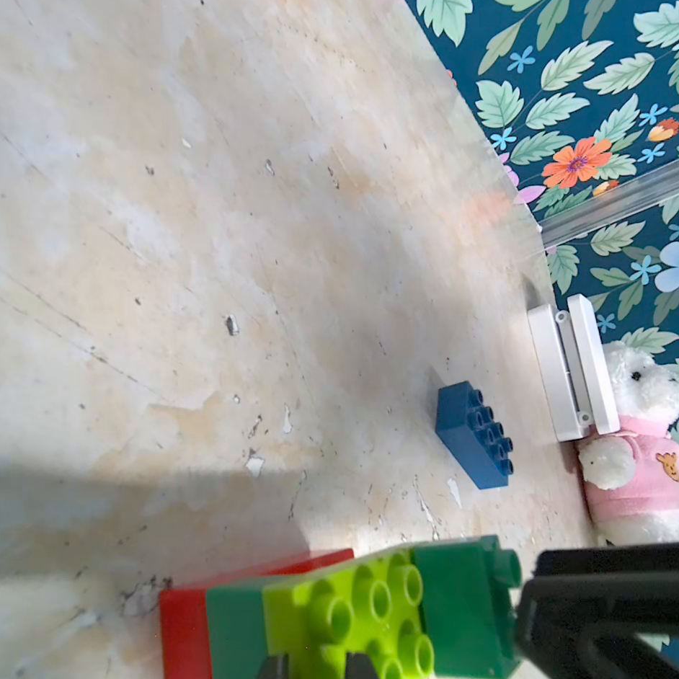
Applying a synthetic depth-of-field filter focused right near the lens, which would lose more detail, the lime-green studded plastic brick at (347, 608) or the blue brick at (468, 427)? The blue brick.
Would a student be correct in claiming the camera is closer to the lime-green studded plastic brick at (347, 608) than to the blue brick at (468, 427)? Yes.
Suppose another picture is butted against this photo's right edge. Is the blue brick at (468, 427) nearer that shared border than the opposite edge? Yes.
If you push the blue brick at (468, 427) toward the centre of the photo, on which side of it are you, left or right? Right.
